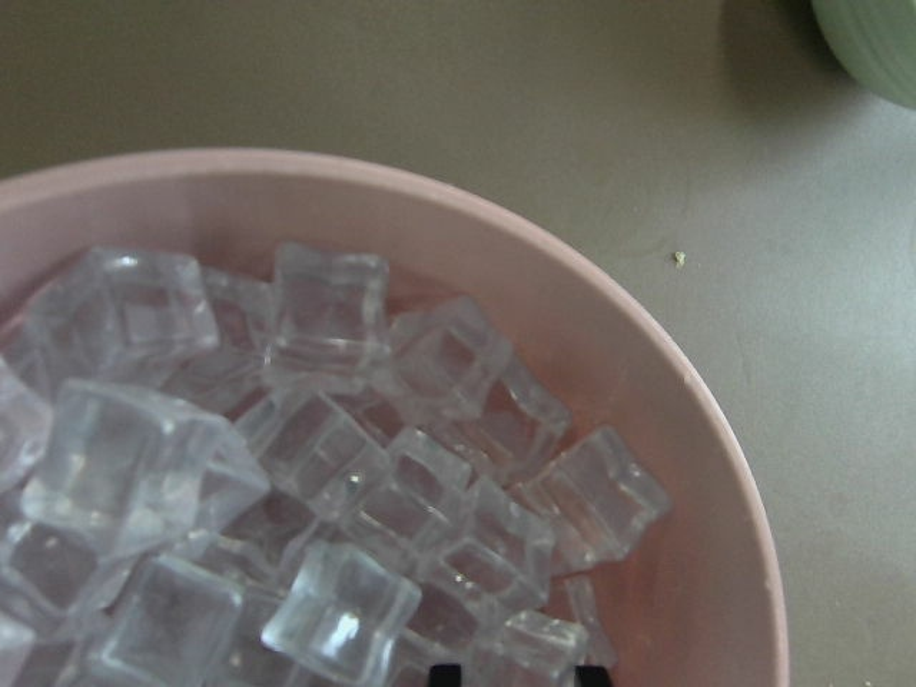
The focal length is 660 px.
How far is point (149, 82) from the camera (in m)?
0.183
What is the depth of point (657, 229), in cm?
24.8
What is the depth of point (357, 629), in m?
0.141
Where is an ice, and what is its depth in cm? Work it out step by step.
Position in the image: (345, 611)
Endpoints: (292, 586), (392, 642)
Size in pixels = sqrt((392 - 292)^2 + (642 - 586)^2) = 115 px
Real size ≈ 2.5 cm
Distance = focal length * real size / size in pixels = 660 * 2.5 / 115 = 14.3 cm
